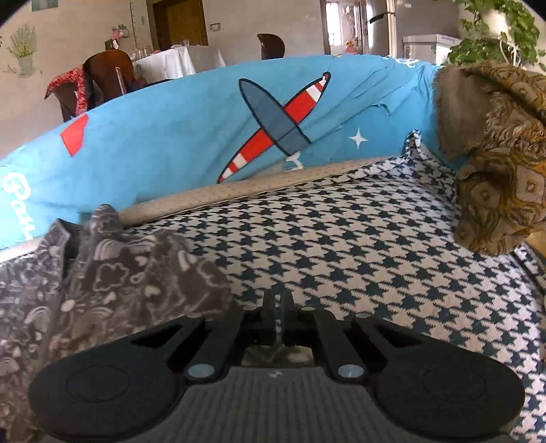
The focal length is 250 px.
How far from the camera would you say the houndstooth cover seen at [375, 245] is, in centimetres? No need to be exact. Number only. 22
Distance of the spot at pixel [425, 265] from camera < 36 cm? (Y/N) Y.
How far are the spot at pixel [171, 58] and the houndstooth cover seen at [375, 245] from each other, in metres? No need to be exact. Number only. 1.79
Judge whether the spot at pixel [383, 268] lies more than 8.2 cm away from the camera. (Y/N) Y.
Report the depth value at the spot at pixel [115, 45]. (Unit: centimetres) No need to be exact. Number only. 153
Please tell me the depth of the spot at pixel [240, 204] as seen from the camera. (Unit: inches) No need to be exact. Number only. 12
